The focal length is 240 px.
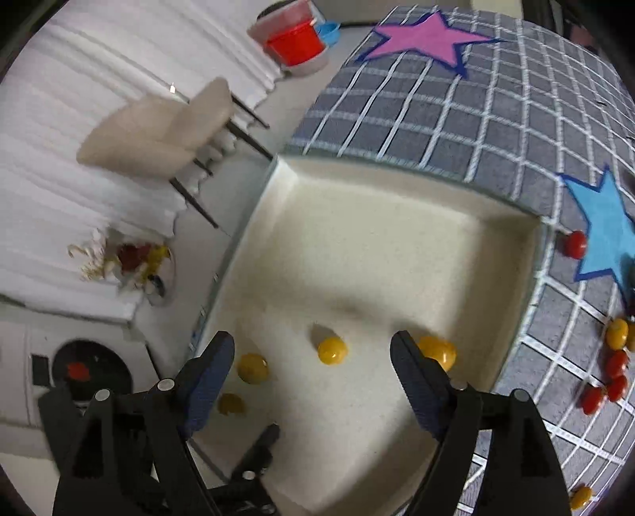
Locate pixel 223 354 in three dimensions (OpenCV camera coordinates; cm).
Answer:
(-3.8, 3.6, 9.6)

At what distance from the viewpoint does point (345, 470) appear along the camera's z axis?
14.0cm

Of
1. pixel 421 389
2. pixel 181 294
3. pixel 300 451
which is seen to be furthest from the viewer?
pixel 181 294

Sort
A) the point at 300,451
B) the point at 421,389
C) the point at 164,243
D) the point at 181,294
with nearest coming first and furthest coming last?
the point at 421,389 < the point at 300,451 < the point at 181,294 < the point at 164,243

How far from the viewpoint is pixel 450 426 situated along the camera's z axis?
52 millimetres

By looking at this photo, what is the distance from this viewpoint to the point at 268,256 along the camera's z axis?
0.719ft

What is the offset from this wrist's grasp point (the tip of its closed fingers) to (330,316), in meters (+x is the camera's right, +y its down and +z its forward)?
(0.013, -0.003, 0.048)

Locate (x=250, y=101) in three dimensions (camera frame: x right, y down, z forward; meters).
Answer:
(-0.395, -1.086, 1.258)

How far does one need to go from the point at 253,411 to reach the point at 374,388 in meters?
0.113

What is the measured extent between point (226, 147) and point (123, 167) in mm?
727

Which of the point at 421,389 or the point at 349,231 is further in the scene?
the point at 349,231

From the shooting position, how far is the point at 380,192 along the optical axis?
0.180 metres

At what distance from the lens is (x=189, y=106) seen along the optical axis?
861mm

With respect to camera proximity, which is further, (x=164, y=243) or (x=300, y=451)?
(x=164, y=243)

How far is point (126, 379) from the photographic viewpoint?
3.327 feet

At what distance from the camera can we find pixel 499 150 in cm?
13.8

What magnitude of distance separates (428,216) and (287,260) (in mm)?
119

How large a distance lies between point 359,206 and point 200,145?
80.3cm

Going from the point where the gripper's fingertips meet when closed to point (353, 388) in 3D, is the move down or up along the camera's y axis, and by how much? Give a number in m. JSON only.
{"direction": "down", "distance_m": 0.046}

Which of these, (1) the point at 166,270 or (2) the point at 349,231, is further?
(1) the point at 166,270

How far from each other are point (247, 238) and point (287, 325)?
0.266 feet

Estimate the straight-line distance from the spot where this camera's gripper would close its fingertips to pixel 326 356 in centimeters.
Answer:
3.5

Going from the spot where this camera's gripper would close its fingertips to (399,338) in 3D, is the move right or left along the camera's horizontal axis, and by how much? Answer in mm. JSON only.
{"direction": "right", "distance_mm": 38}

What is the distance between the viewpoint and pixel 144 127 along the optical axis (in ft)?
2.522

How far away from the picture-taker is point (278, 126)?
114.8 centimetres

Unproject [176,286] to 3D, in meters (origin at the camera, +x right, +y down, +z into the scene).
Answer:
(-0.781, 0.093, 1.261)

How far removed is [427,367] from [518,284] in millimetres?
99
